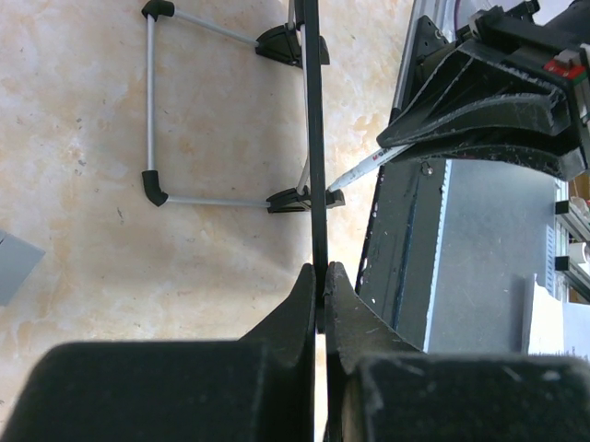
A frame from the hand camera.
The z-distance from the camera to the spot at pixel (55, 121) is 261 mm.
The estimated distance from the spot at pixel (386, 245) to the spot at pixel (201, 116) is 241 mm.
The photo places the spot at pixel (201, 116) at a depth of 323 mm.
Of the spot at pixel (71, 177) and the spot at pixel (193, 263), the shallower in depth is the spot at pixel (71, 177).
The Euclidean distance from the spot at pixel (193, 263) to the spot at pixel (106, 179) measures 83 mm.
